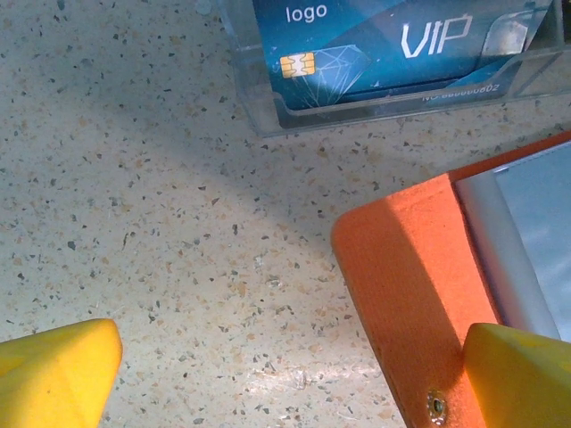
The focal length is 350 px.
### Please compute the straight-line distance between the spot at pixel column 133, row 211 and the spot at pixel column 299, row 116. Give it in mm.
approximately 80 millimetres

### Is the spot at pixel column 486, row 377 more distant from the camera than 30 millimetres?
yes

### distance from camera to the spot at pixel column 310, row 313 in mm?
approximately 140 millimetres

### How much distance lies between the spot at pixel column 296, row 155 and the spot at pixel column 111, row 191, point to point in mm?
approximately 81 millimetres

### What depth does the camera see the spot at pixel column 111, row 191 at in mm?
approximately 148 millimetres

